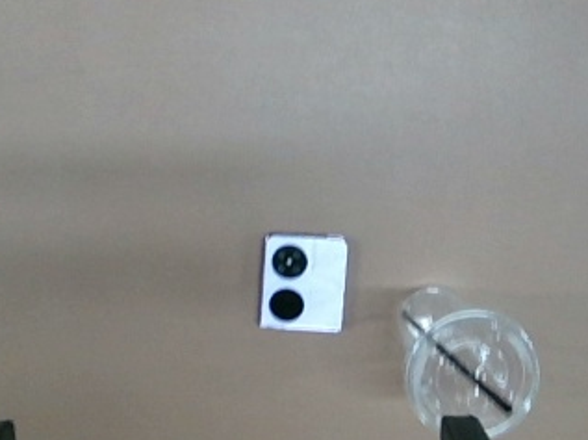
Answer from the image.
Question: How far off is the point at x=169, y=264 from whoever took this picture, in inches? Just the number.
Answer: 25.8

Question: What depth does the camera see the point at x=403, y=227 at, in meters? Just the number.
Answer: 0.655

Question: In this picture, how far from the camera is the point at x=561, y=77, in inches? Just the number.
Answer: 25.0

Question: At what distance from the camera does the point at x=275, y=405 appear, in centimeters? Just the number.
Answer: 68.0

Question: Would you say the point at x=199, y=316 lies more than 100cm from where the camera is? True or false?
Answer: false

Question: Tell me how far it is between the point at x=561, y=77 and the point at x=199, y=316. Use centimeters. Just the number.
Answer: 39.0

